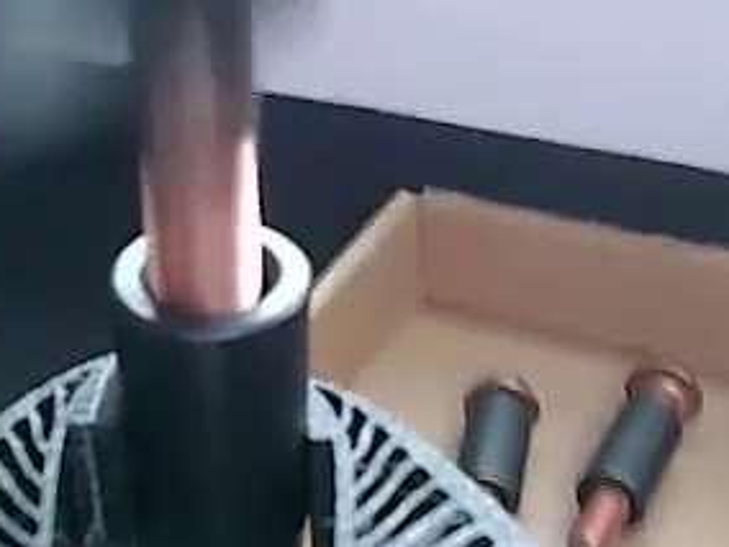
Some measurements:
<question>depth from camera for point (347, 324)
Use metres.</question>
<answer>0.346 m</answer>
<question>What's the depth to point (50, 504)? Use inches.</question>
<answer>4.0 in</answer>
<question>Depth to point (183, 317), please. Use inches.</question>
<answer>4.1 in</answer>
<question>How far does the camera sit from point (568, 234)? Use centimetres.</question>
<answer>35.8 cm</answer>
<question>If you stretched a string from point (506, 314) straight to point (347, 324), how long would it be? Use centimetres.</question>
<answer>5.7 cm</answer>
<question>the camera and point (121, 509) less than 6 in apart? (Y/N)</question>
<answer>Y</answer>
